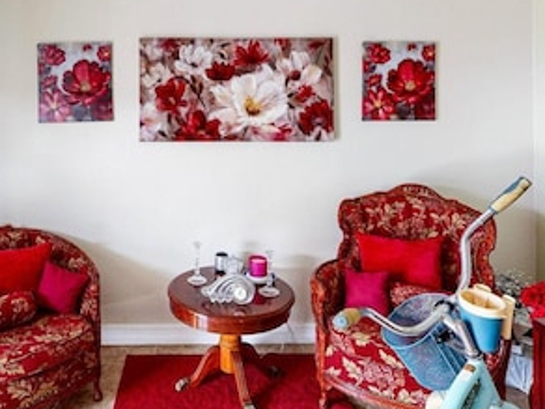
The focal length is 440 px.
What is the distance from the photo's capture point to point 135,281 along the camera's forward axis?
304 cm

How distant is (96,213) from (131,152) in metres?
0.51

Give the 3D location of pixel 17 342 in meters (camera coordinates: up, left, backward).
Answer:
(-0.68, 1.27, -2.02)

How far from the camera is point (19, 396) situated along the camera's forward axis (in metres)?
1.96

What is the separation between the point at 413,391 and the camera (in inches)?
93.1

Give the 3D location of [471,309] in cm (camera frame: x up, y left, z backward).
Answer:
(-23, -44, -117)

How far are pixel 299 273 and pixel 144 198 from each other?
4.01 feet

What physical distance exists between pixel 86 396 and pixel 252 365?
1.02 m

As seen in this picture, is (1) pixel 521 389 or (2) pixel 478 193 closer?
(1) pixel 521 389

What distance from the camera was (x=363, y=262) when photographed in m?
2.88

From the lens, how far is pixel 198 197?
3047 mm

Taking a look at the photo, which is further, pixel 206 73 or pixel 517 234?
pixel 517 234

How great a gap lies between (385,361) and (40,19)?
294cm

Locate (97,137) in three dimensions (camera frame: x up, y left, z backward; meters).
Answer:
(0.48, 1.24, -2.83)

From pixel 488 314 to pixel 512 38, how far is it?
2.89 meters

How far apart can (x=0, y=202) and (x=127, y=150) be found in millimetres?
972

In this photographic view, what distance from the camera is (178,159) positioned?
298 centimetres

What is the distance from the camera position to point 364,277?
271cm

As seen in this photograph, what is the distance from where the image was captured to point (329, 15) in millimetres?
3081

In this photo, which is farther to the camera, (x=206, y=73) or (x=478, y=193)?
(x=478, y=193)

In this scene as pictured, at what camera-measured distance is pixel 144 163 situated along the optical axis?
293cm
